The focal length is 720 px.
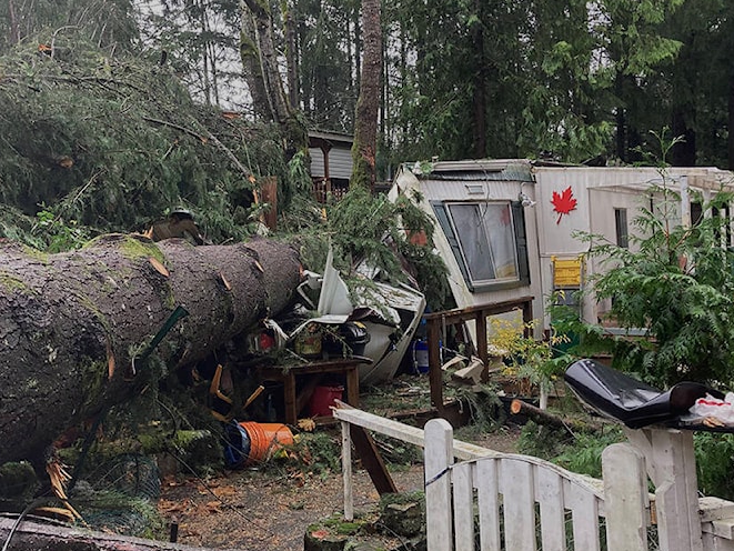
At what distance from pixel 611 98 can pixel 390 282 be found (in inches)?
385

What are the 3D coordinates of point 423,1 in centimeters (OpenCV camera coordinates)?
(109, -533, 1404)

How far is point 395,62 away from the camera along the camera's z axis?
831 inches

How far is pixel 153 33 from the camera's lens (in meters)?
14.5

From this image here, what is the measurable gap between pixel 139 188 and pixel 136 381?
3015 mm

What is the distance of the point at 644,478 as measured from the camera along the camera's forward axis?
1.91 meters

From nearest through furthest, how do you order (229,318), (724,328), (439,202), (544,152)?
(724,328) < (229,318) < (439,202) < (544,152)

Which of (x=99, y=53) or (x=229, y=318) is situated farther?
(x=99, y=53)

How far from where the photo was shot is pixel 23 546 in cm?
191

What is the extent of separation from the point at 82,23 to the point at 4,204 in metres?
4.86

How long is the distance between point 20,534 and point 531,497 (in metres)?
1.47

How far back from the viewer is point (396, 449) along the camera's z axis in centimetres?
590

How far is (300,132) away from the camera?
998cm

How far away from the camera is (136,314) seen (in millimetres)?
3610

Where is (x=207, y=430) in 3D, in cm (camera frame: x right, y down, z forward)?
(-118, 114, 526)

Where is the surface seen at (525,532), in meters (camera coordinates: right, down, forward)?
(0.48, 0.79, 2.26)

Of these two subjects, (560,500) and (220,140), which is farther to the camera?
(220,140)

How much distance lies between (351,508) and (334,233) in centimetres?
416

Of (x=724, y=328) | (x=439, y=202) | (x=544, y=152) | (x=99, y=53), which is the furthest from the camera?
(x=544, y=152)

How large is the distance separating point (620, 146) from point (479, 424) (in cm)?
1483

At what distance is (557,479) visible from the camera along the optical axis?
7.03 ft

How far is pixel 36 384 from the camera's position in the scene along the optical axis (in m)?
2.69

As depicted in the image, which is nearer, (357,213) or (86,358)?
(86,358)
